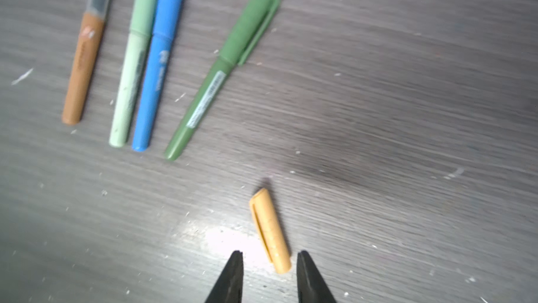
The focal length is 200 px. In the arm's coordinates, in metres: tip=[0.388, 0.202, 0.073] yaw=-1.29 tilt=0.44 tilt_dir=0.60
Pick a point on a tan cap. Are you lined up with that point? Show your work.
Tan cap: at (270, 228)
Where the gripper would land: (280, 212)
Offset right in the image ≈ -0.006 m
Offset up in the image ≈ -0.008 m
Image right, in the arm's axes = (cos(yaw), sin(yaw)) = (cos(-1.29), sin(-1.29)) = (0.277, -0.961)
Image up, in the arm's axes = (-sin(yaw), cos(yaw)) = (0.961, 0.277)
Move = offset right * image right + offset up * image up = -0.006 * (0.277, -0.961) + (-0.008) * (0.961, 0.277) = (-0.009, 0.004) m
Goal = tip + move = (0.388, 0.202) + (-0.009, 0.004) = (0.379, 0.206) m
Length of the move = sqrt((-0.009)^2 + 0.004^2) = 0.010 m
Lined up (within 0.02 m)? 0.010 < 0.02, so yes
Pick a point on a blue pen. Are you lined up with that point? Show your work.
Blue pen: at (159, 58)
Where the gripper would land: (280, 212)
Offset right in the image ≈ -0.085 m
Offset up in the image ≈ 0.107 m
Image right, in the arm's axes = (cos(yaw), sin(yaw)) = (cos(-1.29), sin(-1.29)) = (0.277, -0.961)
Image up, in the arm's axes = (-sin(yaw), cos(yaw)) = (0.961, 0.277)
Move = offset right * image right + offset up * image up = -0.085 * (0.277, -0.961) + 0.107 * (0.961, 0.277) = (0.079, 0.111) m
Goal = tip + move = (0.388, 0.202) + (0.079, 0.111) = (0.467, 0.313) m
Length of the move = sqrt(0.079^2 + 0.111^2) = 0.136 m
Lined up (within 0.02 m)? 0.136 >= 0.02, so no
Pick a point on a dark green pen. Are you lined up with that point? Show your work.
Dark green pen: at (221, 68)
Where the gripper would land: (280, 212)
Offset right in the image ≈ -0.038 m
Offset up in the image ≈ 0.098 m
Image right, in the arm's axes = (cos(yaw), sin(yaw)) = (cos(-1.29), sin(-1.29)) = (0.277, -0.961)
Image up, in the arm's axes = (-sin(yaw), cos(yaw)) = (0.961, 0.277)
Move = offset right * image right + offset up * image up = -0.038 * (0.277, -0.961) + 0.098 * (0.961, 0.277) = (0.084, 0.064) m
Goal = tip + move = (0.388, 0.202) + (0.084, 0.064) = (0.472, 0.266) m
Length of the move = sqrt(0.084^2 + 0.064^2) = 0.106 m
Lined up (within 0.02 m)? 0.106 >= 0.02, so no
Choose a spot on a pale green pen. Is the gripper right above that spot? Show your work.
Pale green pen: at (135, 58)
Where the gripper would land: (280, 212)
Offset right in the image ≈ -0.103 m
Offset up in the image ≈ 0.108 m
Image right, in the arm's axes = (cos(yaw), sin(yaw)) = (cos(-1.29), sin(-1.29)) = (0.277, -0.961)
Image up, in the arm's axes = (-sin(yaw), cos(yaw)) = (0.961, 0.277)
Move = offset right * image right + offset up * image up = -0.103 * (0.277, -0.961) + 0.108 * (0.961, 0.277) = (0.075, 0.129) m
Goal = tip + move = (0.388, 0.202) + (0.075, 0.129) = (0.463, 0.331) m
Length of the move = sqrt(0.075^2 + 0.129^2) = 0.149 m
Lined up (within 0.02 m)? 0.149 >= 0.02, so no
